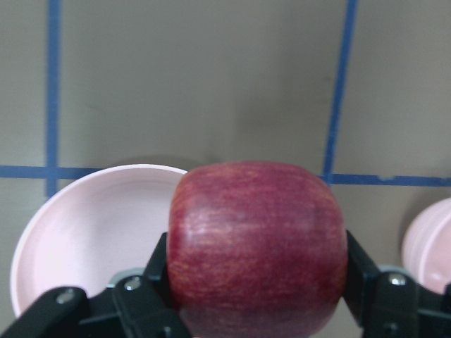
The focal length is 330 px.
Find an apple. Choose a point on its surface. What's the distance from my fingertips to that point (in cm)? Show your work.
Where the fingertips would meet: pixel (255, 247), depth ≈ 15.9 cm
Apple: pixel (257, 246), depth ≈ 11.3 cm
Ahead = object depth - fingertip depth = 11.3 - 15.9 = -4.6 cm
Right of the fingertips ≈ -0.2 cm
Down from the fingertips ≈ -1.2 cm
Distance = √(ahead² + right² + down²) = √((-4.6)² + (-0.2)² + (-1.2)²) = 4.8 cm
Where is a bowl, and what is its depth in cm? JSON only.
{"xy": [99, 229], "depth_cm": 27.8}
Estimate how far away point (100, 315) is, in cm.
9.7
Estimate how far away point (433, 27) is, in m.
0.303
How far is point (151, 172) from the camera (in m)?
0.263
